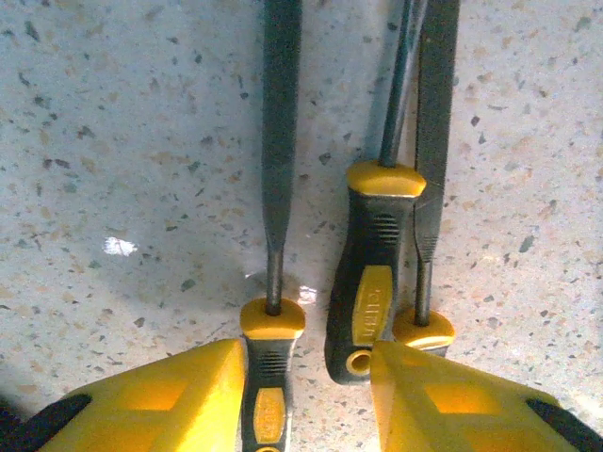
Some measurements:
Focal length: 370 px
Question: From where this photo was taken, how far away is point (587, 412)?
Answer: 5.5 in.

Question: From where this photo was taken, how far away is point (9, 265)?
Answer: 3.5 in.

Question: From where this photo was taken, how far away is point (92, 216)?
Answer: 3.4 in.

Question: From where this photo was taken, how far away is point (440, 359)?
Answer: 3.1 in.

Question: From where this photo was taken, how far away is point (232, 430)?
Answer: 3.3 in.

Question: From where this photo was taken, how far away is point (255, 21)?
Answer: 2.8 in.

